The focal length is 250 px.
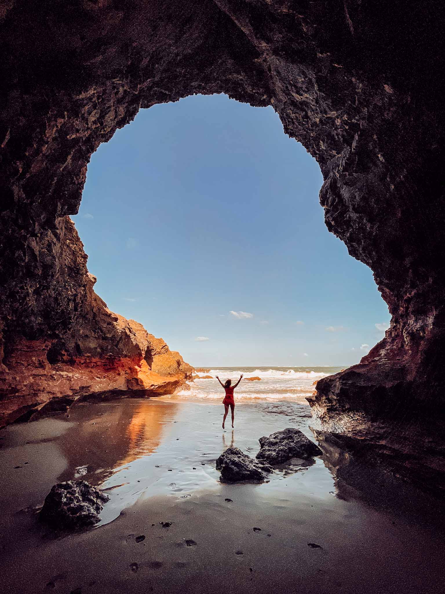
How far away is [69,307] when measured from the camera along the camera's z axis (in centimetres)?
812

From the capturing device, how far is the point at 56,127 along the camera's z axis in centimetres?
450

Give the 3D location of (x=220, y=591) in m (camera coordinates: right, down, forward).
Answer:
(-0.01, 2.23, 1.86)

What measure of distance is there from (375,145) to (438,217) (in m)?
1.66

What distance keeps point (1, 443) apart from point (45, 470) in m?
2.06

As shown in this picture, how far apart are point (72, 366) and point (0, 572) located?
8561 millimetres

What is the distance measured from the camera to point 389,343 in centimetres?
623

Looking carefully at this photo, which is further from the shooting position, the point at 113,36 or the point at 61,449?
the point at 61,449

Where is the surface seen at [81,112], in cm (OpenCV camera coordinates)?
(-271, -354, 473)

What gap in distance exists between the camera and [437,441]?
3.74m

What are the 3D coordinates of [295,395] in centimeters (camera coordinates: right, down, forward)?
(454, 609, 1523)

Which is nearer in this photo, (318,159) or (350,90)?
(350,90)

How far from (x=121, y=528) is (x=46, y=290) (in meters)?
6.53

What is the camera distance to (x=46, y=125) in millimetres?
4270

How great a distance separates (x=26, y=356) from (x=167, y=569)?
23.7ft

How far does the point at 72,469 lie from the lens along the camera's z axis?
4125 millimetres

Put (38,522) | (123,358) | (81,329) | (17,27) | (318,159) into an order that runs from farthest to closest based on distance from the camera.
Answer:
(123,358), (81,329), (318,159), (17,27), (38,522)

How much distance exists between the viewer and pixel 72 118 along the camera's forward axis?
468 centimetres

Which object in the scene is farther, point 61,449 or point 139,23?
point 61,449

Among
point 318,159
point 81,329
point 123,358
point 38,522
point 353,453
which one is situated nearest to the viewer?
point 38,522

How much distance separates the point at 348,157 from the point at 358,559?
5.90 m

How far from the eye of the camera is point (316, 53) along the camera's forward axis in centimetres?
386

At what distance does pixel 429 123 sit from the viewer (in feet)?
11.8
